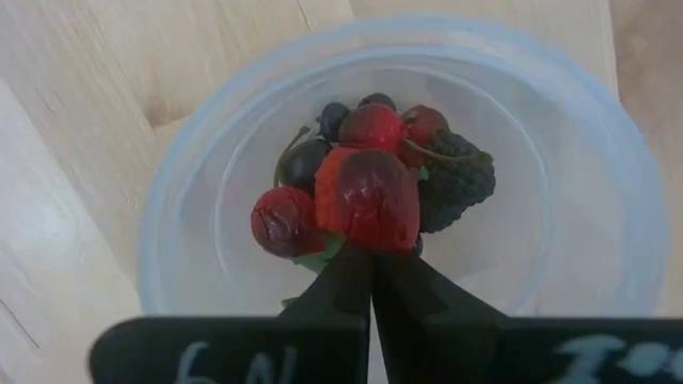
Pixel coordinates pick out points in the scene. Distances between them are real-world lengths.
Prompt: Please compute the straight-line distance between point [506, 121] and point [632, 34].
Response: 0.05 m

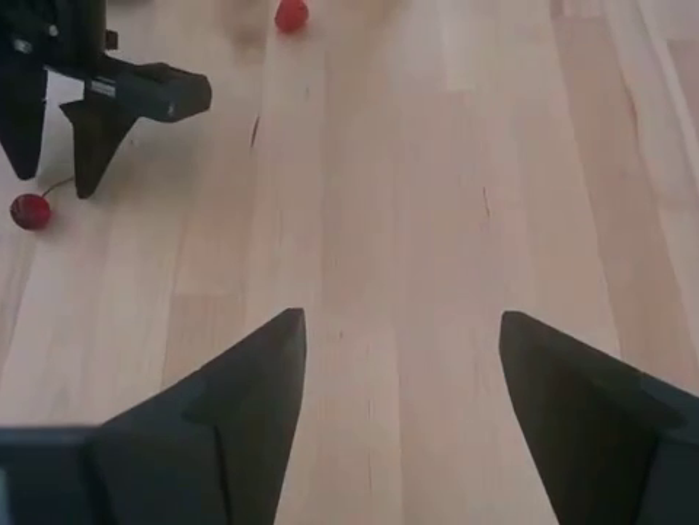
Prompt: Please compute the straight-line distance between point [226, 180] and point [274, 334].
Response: 0.26 m

